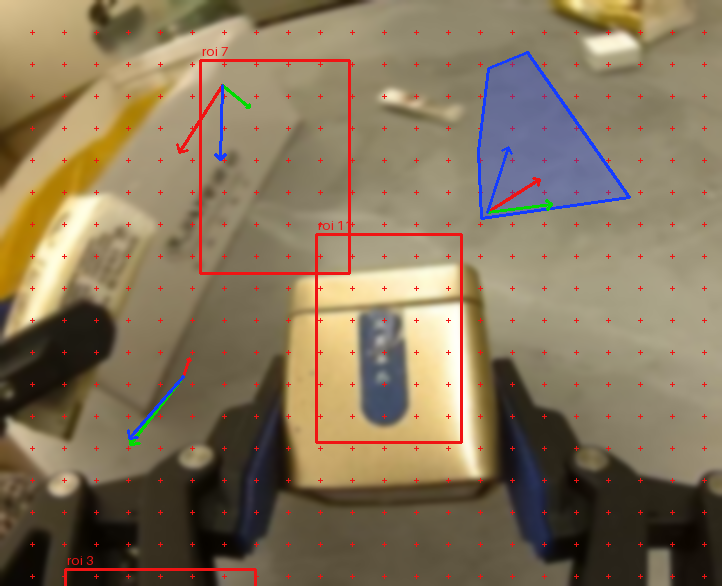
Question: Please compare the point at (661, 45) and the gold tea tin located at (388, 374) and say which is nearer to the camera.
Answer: the gold tea tin located at (388, 374)

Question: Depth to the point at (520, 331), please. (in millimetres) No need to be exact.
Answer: around 228 millimetres

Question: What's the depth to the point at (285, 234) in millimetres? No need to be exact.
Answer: around 337 millimetres

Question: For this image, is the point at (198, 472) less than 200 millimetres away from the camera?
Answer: yes

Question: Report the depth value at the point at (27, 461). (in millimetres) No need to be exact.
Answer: around 306 millimetres

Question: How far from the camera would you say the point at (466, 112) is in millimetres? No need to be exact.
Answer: around 346 millimetres

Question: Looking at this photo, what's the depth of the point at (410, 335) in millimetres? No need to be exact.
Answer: around 99 millimetres

